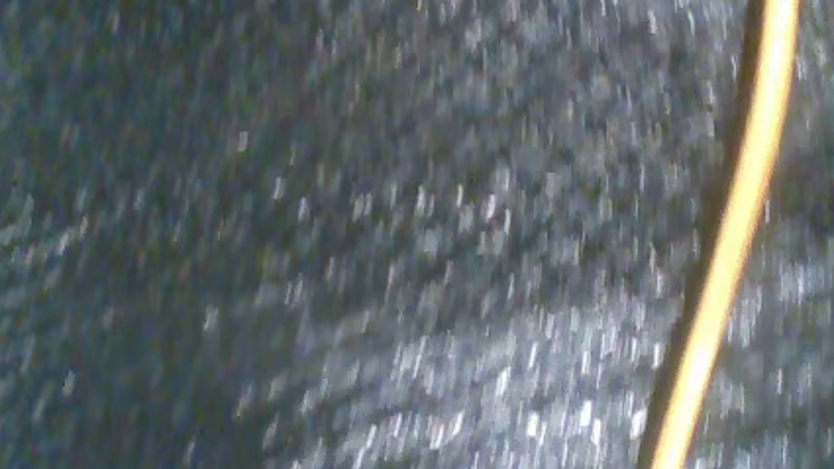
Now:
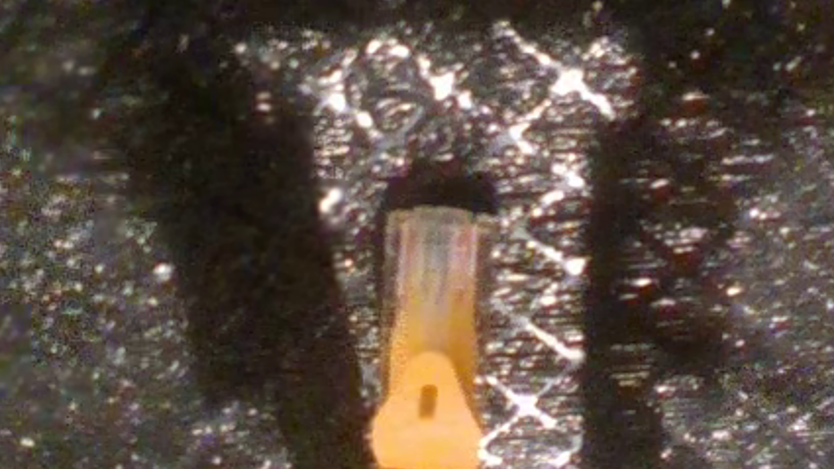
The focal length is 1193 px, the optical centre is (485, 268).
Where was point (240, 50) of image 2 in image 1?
out of view
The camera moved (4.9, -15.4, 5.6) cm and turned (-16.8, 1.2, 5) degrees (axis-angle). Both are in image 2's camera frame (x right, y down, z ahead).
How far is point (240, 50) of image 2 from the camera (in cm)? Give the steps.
Same point in image 1: out of view, so can't triangulate
Depth by eye ≈ 11.8 cm
